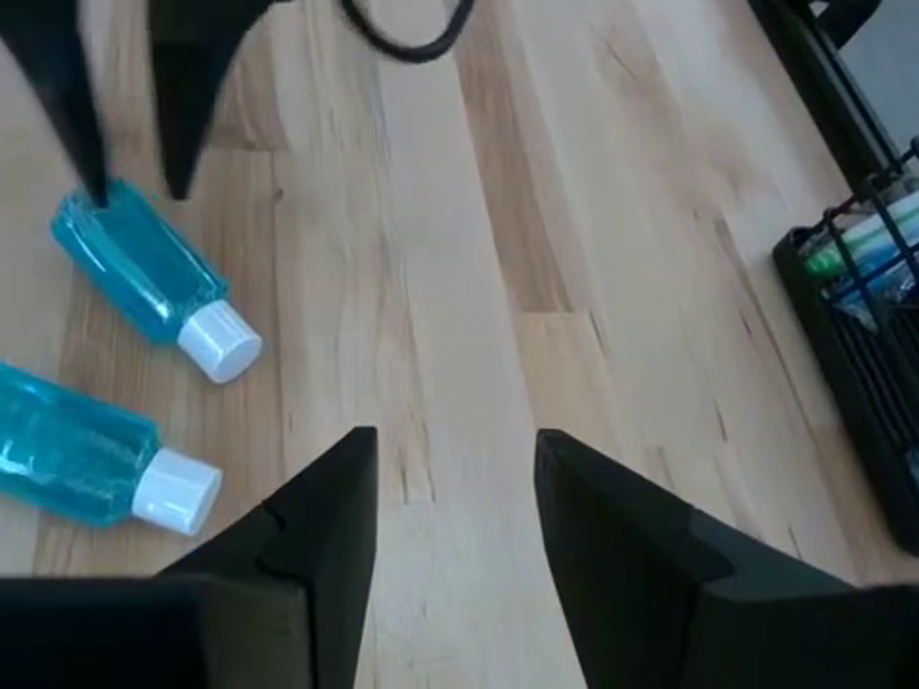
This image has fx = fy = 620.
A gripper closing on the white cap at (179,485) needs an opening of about 2.2 centimeters.
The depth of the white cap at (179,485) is 18.8 centimeters.
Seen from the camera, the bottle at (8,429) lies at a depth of 18.7 centimeters.
